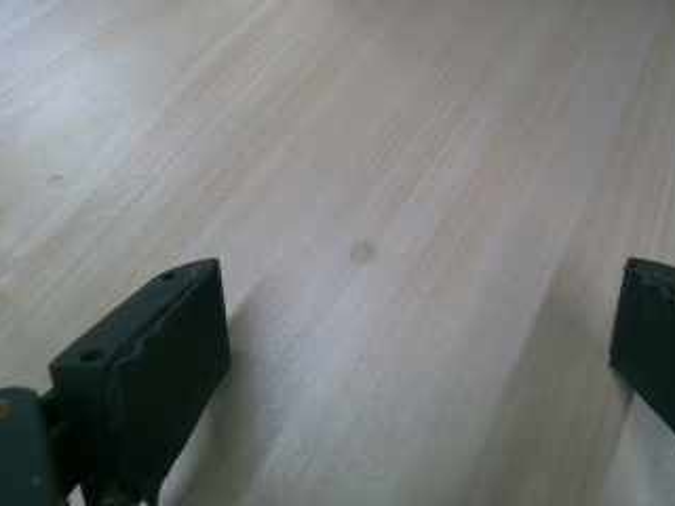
1. When you look at this picture and think about how far things are from the camera, which would you say is nearer, pixel (203, 150) or pixel (509, 439)?
(A) pixel (203, 150)
(B) pixel (509, 439)
B
2. I need the depth offset of pixel (28, 74) relative to pixel (203, 332), please.
(A) 6.7 centimetres
(B) 1.3 centimetres
(C) 2.2 centimetres
(D) 3.9 centimetres
A
3. Work out how far pixel (395, 135) is from the camera's viewpoint.
(A) 6.0 centimetres
(B) 12.9 centimetres
B
4. Give me the depth of pixel (418, 302).
(A) 10.5 centimetres
(B) 48.9 centimetres
(C) 29.2 centimetres
(D) 17.5 centimetres
A
